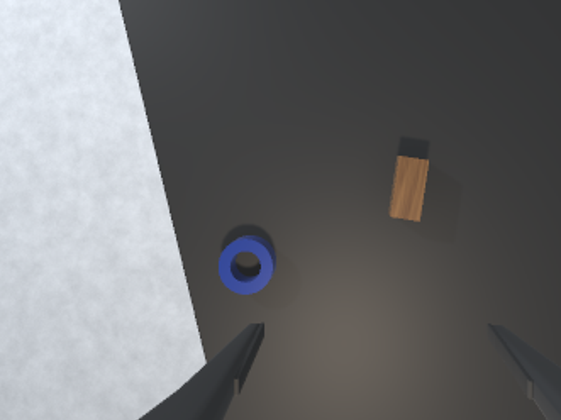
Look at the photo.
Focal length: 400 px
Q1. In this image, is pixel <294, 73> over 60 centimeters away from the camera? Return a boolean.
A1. False

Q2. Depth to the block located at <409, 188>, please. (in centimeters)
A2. Depth: 38.8 centimeters.

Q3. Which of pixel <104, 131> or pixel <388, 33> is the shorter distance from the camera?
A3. Closer: pixel <388, 33>

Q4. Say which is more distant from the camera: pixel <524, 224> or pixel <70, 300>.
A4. The farther one is pixel <70, 300>.

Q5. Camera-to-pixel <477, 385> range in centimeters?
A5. Looks like 42.8 centimeters.

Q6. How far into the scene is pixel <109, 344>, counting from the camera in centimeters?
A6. Depth: 156.7 centimeters.

